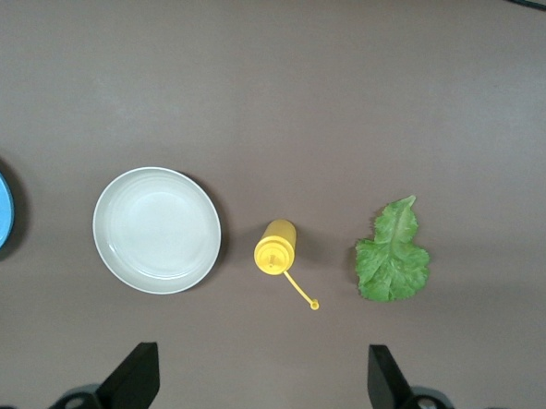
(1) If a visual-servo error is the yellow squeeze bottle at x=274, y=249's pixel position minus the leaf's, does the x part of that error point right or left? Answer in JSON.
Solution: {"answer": "left"}
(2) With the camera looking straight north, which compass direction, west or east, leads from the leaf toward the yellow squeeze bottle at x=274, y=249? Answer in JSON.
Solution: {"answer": "west"}
